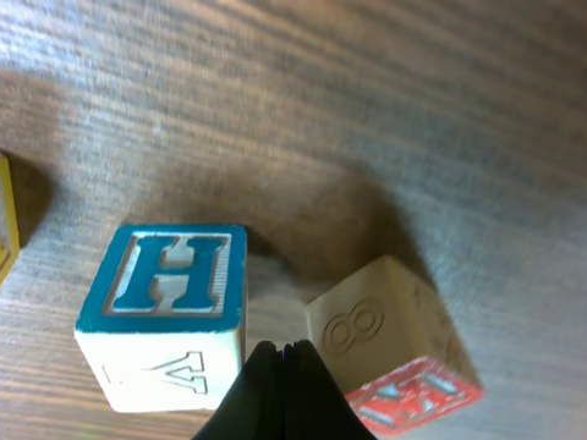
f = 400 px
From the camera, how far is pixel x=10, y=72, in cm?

Close to 7 centimetres.

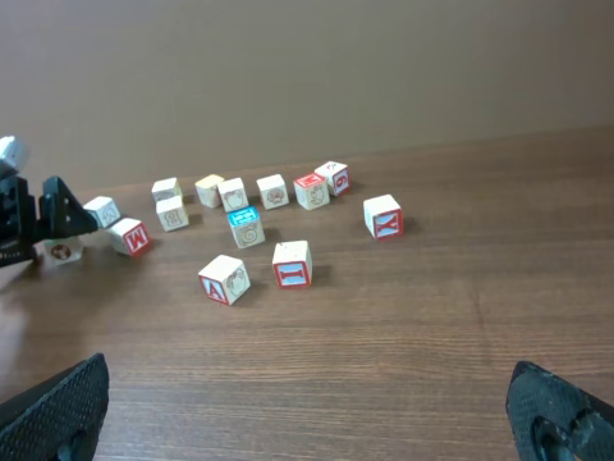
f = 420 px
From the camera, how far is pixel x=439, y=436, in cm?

Close to 24 centimetres.

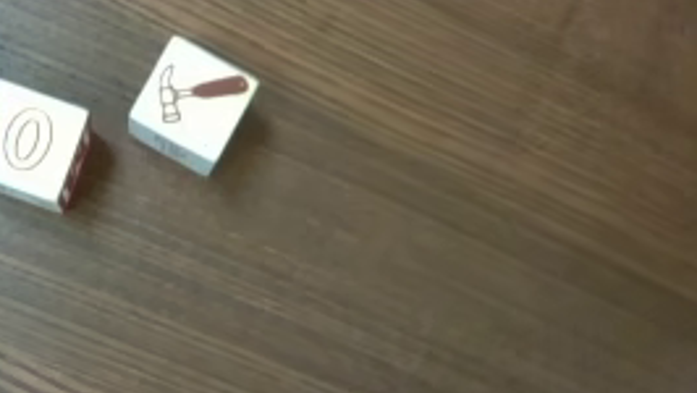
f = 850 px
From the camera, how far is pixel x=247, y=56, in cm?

Close to 30 centimetres.

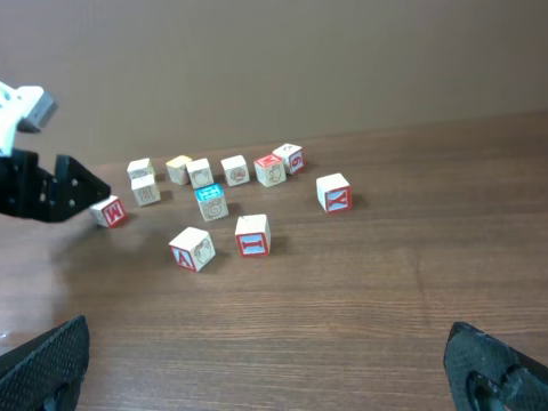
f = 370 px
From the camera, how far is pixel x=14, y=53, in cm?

Close to 56 centimetres.

